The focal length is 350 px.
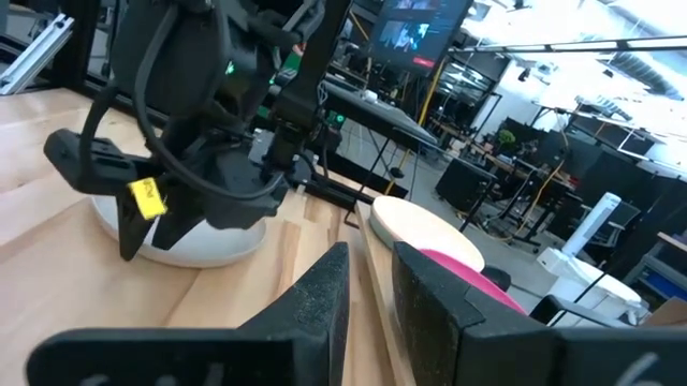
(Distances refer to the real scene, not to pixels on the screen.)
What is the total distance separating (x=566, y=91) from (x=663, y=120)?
1.088m

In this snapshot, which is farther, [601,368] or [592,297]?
[592,297]

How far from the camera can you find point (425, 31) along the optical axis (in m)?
1.067

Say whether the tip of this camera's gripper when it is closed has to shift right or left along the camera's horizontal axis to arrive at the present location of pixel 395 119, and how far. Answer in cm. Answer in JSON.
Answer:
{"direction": "right", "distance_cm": 14.1}

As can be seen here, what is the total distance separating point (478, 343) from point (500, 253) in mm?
3670

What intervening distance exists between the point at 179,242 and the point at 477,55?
5.225 m

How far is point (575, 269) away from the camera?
9.823ft

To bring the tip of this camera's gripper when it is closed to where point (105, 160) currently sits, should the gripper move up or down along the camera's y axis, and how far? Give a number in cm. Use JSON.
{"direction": "up", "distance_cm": 4.1}

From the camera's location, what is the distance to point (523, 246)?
3.795 meters

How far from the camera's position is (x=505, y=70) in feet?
15.362

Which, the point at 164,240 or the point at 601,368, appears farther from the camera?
the point at 164,240

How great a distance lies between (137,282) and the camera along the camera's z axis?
294 millimetres

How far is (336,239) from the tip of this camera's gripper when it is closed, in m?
0.423

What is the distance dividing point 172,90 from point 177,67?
0.043ft

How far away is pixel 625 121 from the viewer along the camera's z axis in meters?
4.236

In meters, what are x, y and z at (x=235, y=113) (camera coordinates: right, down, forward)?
(-0.079, -0.059, 0.252)

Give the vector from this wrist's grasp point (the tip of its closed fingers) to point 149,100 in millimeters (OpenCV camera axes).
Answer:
(-119, -71, 84)

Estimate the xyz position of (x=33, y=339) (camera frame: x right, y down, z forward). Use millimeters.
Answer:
(-197, 92, 219)

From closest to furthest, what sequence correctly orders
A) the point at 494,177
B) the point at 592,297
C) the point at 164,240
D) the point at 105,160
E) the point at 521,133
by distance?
the point at 105,160
the point at 164,240
the point at 592,297
the point at 494,177
the point at 521,133

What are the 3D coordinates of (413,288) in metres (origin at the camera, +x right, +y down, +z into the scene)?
(0.017, 0.023, 0.086)

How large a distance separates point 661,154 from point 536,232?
193.1cm

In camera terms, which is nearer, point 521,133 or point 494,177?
point 494,177

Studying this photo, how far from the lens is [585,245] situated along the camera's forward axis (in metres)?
3.758

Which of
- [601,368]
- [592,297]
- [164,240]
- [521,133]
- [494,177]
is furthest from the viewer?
[521,133]

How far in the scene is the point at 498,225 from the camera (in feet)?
12.268

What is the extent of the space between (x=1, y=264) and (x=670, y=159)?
5.590 metres

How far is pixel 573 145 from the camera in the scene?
12.936ft
